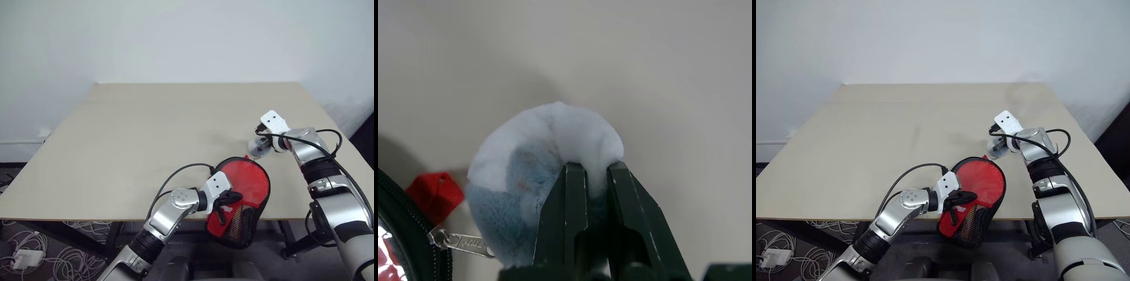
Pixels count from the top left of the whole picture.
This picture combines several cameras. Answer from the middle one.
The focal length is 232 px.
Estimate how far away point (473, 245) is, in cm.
10.3
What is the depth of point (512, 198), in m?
0.087
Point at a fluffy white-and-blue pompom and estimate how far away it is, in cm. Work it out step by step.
Position in the image: (544, 170)
Edge pixels: (474, 221), (615, 129)
Size in the image = √((615 − 474)² + (221 − 129)²) = 168 px
True size ≈ 6.4 cm
Distance = focal length × true size ÷ size in the image = 232 × 6.4 ÷ 168 = 8.8 cm
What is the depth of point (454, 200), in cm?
12.4
